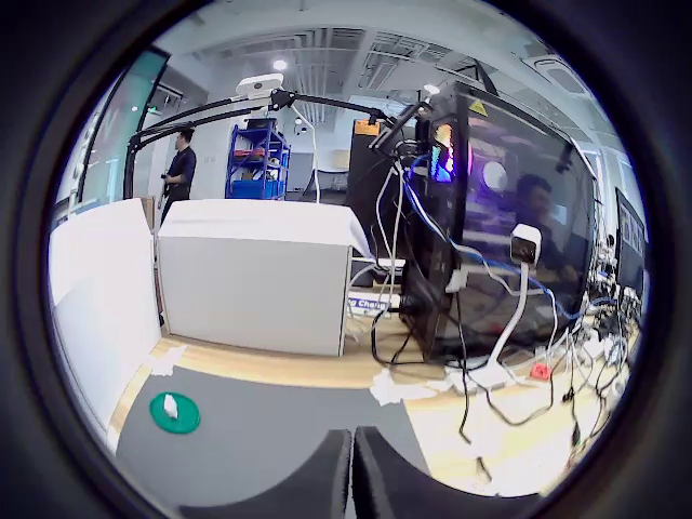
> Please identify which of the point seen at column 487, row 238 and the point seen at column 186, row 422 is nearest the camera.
point seen at column 186, row 422
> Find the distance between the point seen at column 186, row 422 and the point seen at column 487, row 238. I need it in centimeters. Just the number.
51.0
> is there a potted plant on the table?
no, there isn't one
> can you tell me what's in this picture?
a wooden workbench in an office or lab, with a grey mat, a green round item with a small white object on it, white panels, a big dark glossy case and lots of cables, plus a person in dark clothes in the background.
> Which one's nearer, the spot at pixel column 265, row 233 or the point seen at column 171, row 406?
point seen at column 171, row 406
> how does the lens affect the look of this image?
it's a fisheye-style view with curved edges and a dark circular border.
